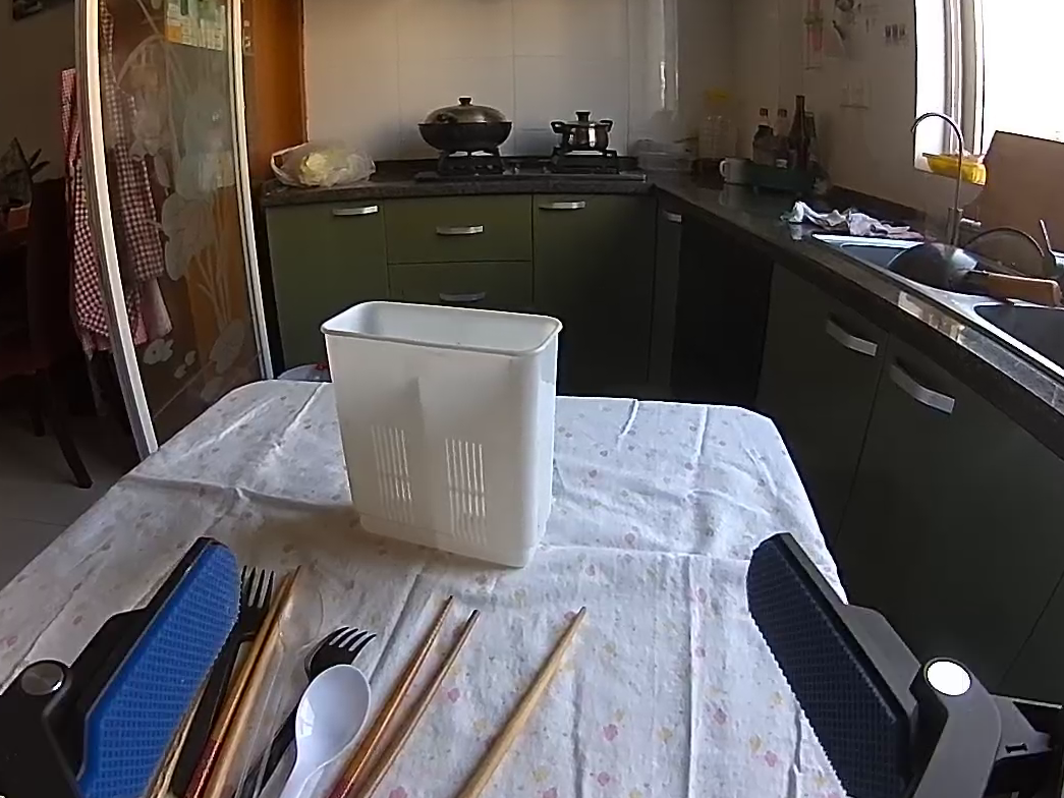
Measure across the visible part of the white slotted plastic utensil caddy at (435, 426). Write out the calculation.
True size ≈ 16.4 cm
Endpoints: (429, 546), (443, 305)
Size in the image = √((443 - 429)² + (546 - 305)²) = 241 px
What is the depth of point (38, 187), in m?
1.391
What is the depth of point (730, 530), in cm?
42.8
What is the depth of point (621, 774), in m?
0.254
